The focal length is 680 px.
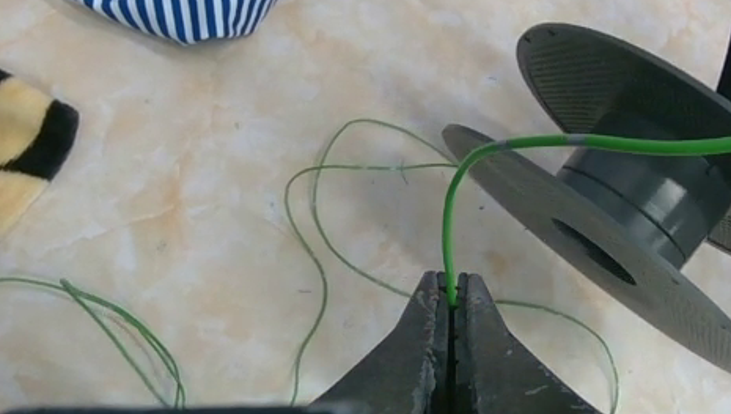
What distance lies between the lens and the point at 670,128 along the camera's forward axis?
10.87 inches

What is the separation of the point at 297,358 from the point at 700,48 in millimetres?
441

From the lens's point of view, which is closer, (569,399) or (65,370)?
(569,399)

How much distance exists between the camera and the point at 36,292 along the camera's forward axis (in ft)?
1.214

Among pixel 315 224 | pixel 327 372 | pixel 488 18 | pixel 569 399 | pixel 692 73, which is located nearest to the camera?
pixel 569 399

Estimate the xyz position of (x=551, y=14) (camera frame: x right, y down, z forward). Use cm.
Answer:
(15.0, -15.5, 53.2)

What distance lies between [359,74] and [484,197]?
11.9 cm

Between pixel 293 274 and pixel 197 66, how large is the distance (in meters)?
0.143

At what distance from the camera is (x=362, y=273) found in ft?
1.373

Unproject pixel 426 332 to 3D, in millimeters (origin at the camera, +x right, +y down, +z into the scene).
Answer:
(10, 20, 107)

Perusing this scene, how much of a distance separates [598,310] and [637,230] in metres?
0.192

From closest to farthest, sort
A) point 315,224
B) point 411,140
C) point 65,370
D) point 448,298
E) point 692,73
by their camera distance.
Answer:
point 448,298 → point 65,370 → point 315,224 → point 411,140 → point 692,73

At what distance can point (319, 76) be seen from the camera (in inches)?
17.96

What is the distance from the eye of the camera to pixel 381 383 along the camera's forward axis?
0.286ft

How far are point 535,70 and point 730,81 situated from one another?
3.65 inches

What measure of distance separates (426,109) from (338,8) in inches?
3.68

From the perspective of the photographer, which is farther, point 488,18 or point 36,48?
point 488,18

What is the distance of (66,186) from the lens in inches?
15.42

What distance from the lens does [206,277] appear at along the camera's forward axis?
0.394 m

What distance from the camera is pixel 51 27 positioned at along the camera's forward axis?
0.420 meters

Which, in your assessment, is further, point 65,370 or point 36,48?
point 36,48

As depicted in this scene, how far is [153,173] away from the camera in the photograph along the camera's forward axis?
40.6 centimetres

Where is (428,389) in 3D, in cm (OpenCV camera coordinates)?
(0.8, 2.3, 8.5)
